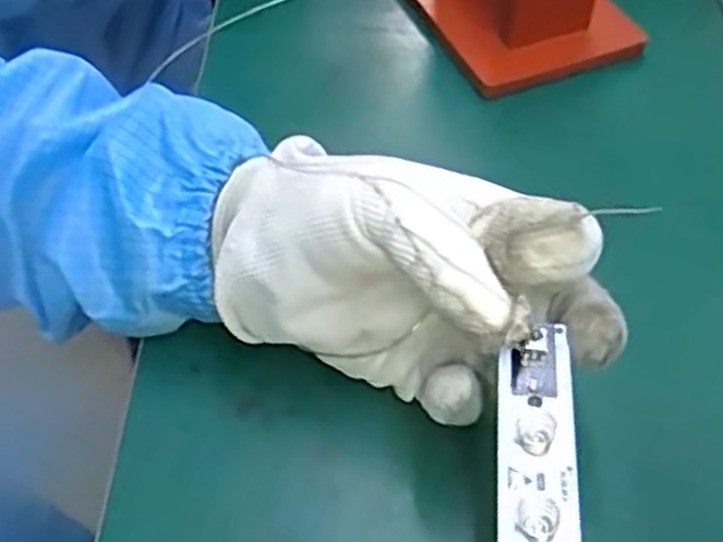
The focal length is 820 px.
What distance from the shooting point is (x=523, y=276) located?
10.31 inches

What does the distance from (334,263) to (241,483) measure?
0.302ft

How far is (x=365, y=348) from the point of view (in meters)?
0.296

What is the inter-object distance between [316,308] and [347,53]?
266 millimetres

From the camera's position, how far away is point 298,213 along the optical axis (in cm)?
28.2

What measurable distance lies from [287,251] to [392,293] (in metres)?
0.039

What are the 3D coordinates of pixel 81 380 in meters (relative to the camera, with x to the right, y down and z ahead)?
(-0.425, 0.162, 1.241)

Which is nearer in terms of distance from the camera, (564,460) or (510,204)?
(564,460)

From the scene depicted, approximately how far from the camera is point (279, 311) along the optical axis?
294mm

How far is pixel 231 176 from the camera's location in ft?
1.027

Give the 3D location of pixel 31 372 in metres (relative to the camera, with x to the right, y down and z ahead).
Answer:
(-0.496, 0.149, 1.224)

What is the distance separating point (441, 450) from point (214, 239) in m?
0.114

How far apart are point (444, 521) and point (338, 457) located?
0.044m

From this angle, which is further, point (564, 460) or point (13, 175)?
point (13, 175)

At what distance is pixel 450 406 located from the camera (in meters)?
0.258

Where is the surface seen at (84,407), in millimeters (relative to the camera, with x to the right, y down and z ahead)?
(-415, 200, 1228)

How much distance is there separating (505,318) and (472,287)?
1.4cm

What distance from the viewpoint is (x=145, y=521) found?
295 millimetres

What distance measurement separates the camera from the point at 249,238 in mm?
288

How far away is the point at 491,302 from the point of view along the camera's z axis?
25.0 cm
